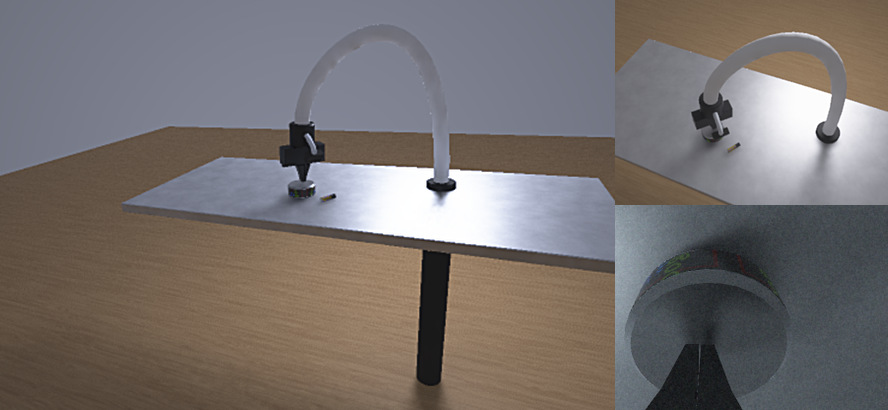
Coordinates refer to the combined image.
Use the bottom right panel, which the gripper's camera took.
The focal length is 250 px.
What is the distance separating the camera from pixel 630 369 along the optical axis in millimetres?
165

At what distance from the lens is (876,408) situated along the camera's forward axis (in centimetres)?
22.7

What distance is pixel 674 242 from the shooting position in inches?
4.83

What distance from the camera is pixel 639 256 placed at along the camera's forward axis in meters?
0.123

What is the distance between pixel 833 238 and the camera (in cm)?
13.9

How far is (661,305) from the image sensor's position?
10.2 cm
